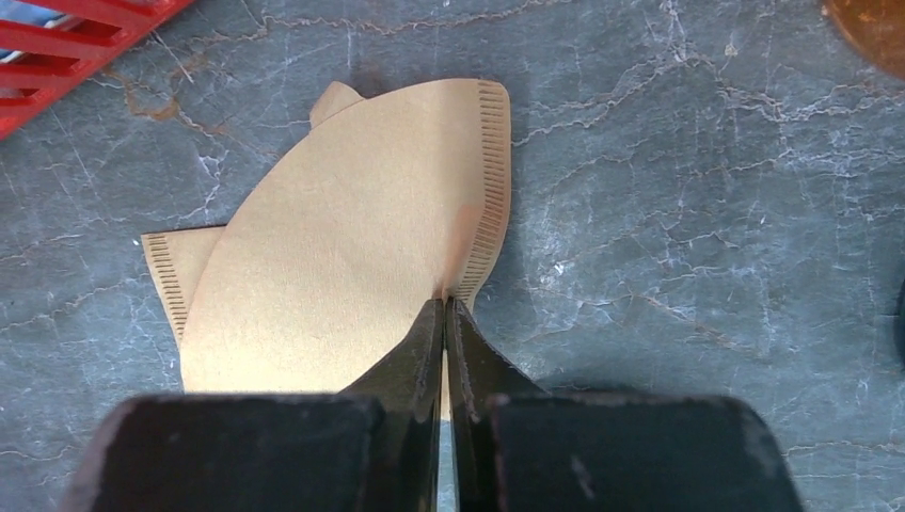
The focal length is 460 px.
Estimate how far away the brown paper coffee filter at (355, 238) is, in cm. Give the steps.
Real span ≈ 13.5 cm
Edges: (181, 355), (509, 136)
Span in pixels = sqrt((509 - 181)^2 + (355 - 136)^2) = 394 px
Depth = focal length * real span / span in pixels = 460 * 13.5 / 394 = 15.8 cm
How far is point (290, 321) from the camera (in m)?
0.156
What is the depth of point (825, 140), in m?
0.133
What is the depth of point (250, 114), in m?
0.139
